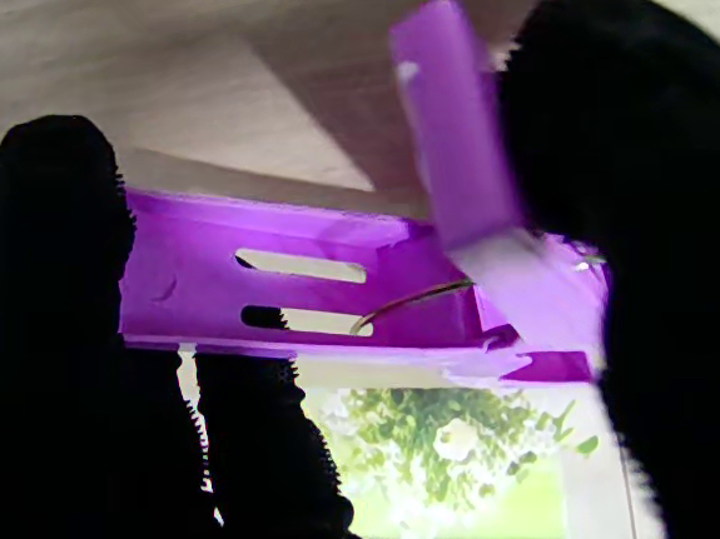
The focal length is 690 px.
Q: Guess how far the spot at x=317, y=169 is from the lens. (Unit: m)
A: Roughly 0.138 m.
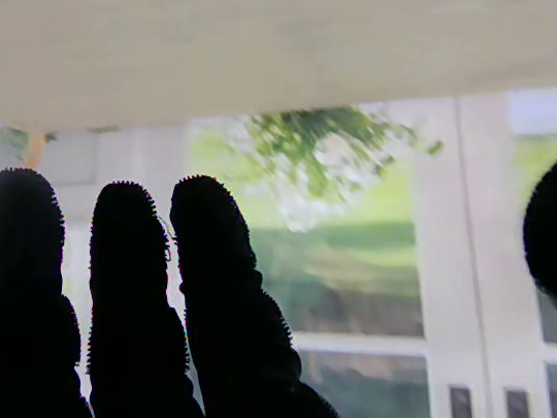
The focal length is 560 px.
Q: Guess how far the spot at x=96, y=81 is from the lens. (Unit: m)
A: Roughly 0.429 m.
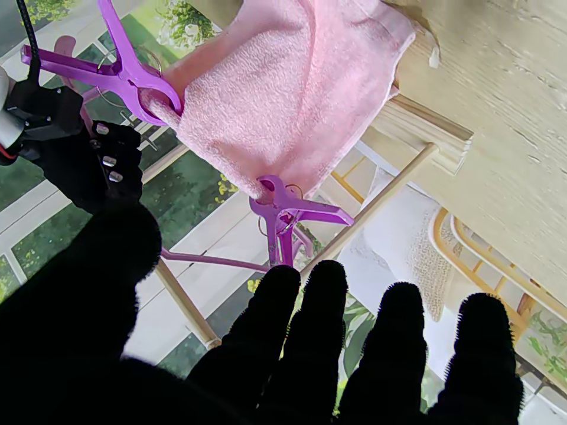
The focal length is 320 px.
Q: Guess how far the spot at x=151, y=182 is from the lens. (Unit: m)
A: Roughly 0.638 m.
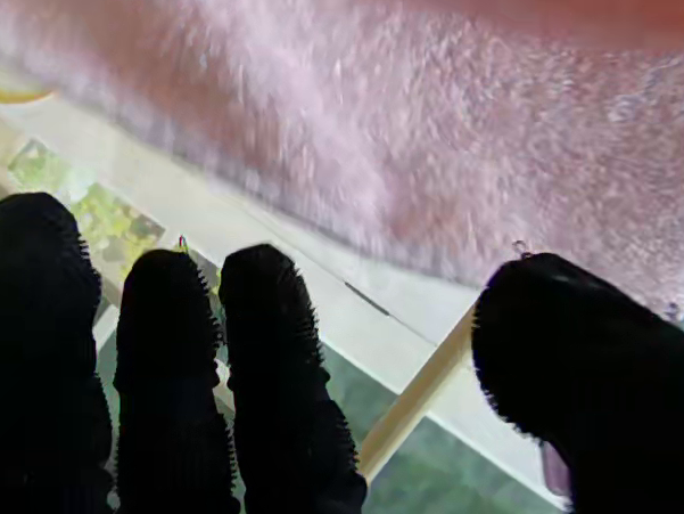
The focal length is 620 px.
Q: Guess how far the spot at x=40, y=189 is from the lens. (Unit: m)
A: Roughly 0.445 m.
